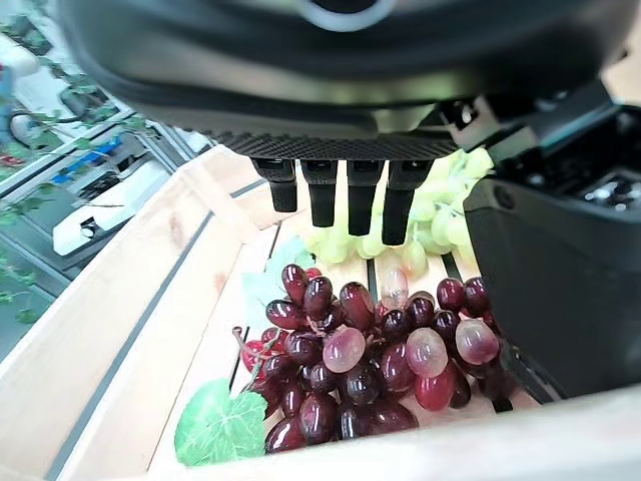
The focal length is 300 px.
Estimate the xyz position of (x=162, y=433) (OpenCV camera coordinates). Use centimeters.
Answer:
(-13.4, 14.1, 23.5)

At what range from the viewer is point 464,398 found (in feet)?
0.517

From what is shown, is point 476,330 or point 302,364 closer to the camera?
point 476,330

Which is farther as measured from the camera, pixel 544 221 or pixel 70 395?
pixel 70 395

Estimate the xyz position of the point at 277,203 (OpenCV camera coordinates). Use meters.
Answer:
(-0.029, -0.024, 0.151)

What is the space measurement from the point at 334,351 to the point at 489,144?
13.1 cm

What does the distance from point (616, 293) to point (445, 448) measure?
43 mm

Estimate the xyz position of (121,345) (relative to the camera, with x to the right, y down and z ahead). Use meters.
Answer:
(-0.168, 0.074, 0.238)

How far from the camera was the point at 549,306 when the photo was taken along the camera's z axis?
63 mm

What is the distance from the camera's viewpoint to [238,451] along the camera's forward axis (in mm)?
169

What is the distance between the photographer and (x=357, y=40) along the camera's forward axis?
4.4 cm

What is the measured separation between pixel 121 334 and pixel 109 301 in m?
0.028

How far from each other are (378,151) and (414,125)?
0.058 ft

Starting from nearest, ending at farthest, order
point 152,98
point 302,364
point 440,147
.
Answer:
point 152,98 → point 440,147 → point 302,364

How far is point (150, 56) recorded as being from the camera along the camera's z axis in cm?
4.7

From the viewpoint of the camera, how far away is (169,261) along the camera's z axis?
30.7cm

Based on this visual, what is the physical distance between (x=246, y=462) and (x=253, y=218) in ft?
1.191

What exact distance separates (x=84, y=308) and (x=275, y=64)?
0.259m

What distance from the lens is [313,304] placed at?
0.202 metres

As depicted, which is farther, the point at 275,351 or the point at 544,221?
the point at 275,351

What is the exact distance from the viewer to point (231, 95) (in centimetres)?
5.3

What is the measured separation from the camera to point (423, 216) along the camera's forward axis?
0.806 feet

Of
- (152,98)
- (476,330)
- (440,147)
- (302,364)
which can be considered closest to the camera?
(152,98)
